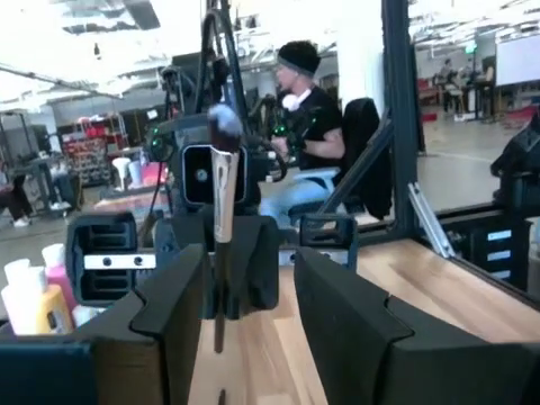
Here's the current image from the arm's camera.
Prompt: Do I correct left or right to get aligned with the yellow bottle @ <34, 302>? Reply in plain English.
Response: To bring the tool in line with the yellow bottle @ <34, 302>, nudge it left.

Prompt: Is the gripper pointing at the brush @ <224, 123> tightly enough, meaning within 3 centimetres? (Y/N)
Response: N.

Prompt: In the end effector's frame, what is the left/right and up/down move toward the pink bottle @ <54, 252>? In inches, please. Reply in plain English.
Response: The sideways and vertical offset from the gripper's axis to the pink bottle @ <54, 252> is 8.7 inches left and 6.4 inches down.

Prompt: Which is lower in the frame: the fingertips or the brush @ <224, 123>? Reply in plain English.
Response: In the frame, the fingertips appear lower than the brush @ <224, 123>.

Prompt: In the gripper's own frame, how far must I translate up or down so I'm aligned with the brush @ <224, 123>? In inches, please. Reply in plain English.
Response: For the arm to point straight at the brush @ <224, 123>, its up/down shift in the gripper's own frame is 1.6 inches up.

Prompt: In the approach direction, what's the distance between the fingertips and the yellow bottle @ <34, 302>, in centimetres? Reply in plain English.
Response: Only counting the approach direction, the yellow bottle @ <34, 302> is forward of the fingertip plane by 23.3 centimetres.

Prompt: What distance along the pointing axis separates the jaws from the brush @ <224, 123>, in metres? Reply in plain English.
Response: In the pointing direction, the distance still to close between the jaws and the brush @ <224, 123> is 0.011 metres.

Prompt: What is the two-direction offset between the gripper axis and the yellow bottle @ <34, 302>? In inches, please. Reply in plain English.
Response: In the gripper's own frame, pointing the fingers straight at the yellow bottle @ <34, 302> calls for a shift of 8.2 inches left and 6.9 inches down.

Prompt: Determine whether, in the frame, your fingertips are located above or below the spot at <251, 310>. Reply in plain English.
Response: In the frame, the fingertips are above the spot at <251, 310>.

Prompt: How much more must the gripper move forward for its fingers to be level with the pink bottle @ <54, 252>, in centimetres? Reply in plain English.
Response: In the gripper's forward direction, the gap from the tips to the pink bottle @ <54, 252> measures 32.2 centimetres.

